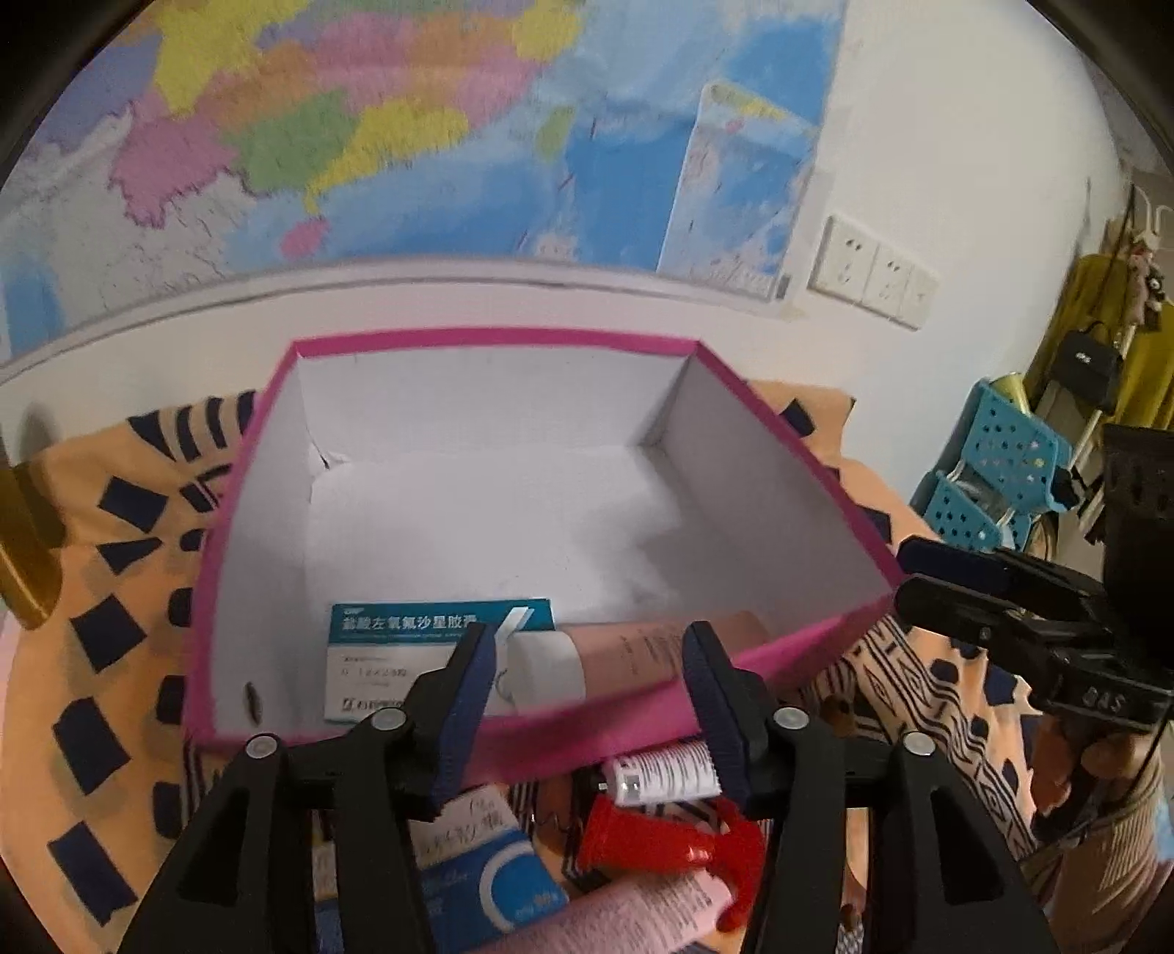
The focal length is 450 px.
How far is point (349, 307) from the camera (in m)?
0.268
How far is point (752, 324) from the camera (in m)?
0.393
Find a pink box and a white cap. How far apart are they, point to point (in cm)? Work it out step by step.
Pink box: at (605, 475), depth ≈ 34.9 cm
White cap: at (544, 664), depth ≈ 21.1 cm
Offset in the image plane ≈ 10.9 cm
Depth offset = 34.9 − 21.1 = 13.8 cm
Distance = √(offset in the image plane² + depth offset²) = √(10.9² + 13.8²) = 17.6 cm
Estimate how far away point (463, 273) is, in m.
0.284
